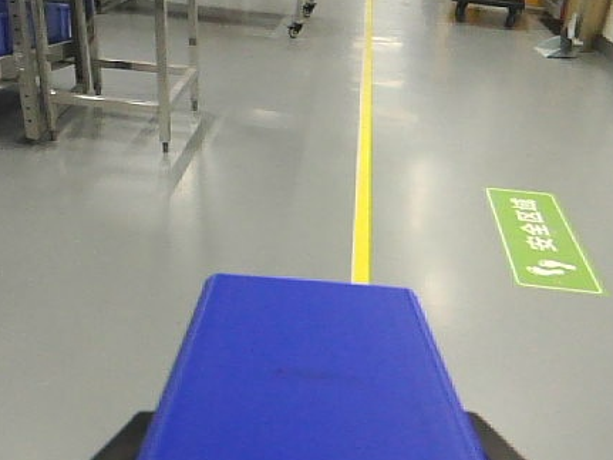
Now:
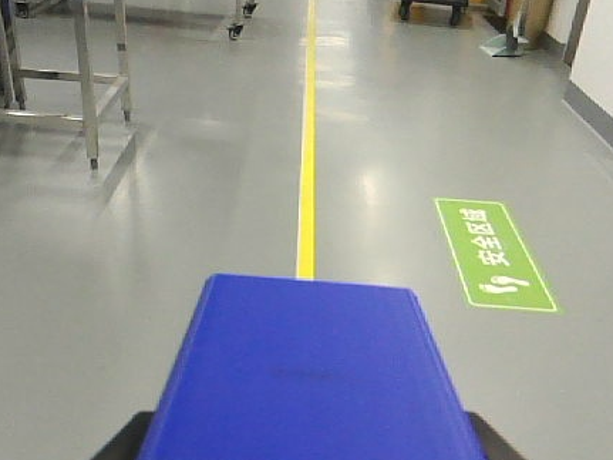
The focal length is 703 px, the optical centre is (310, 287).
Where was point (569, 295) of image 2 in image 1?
out of view
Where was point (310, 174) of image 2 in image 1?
[366, 163]
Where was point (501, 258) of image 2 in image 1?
[549, 244]
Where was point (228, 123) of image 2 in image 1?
[288, 114]
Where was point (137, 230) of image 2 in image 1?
[205, 207]
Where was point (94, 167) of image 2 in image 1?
[166, 150]
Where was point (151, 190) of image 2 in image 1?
[217, 172]
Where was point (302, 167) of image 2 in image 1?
[358, 156]
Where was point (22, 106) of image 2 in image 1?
[98, 93]
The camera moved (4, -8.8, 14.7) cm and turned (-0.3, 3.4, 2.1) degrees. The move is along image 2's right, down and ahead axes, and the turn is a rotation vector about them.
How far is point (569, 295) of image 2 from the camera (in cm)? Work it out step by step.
Match in image 1: out of view, so can't triangulate
Depth by eye ≈ 216.8 cm
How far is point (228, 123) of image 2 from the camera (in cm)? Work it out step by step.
Match in image 1: (288, 114)
Lens distortion: small
With the camera's turn undone = (288, 114) rotated by (0.3, -3.4, -2.1) degrees = (240, 111)
Shift in x = 240 - 228 = 12 px
Pixels from centre = 240 - 310 = -70 px
Depth = (focal length × move right - pixels from centre × move ahead) / shift = (703 × 4 - (-70) × 14.7) / 12 = (2812 - (-1029)) / 12 = 3841 / 12 = 320.1 cm
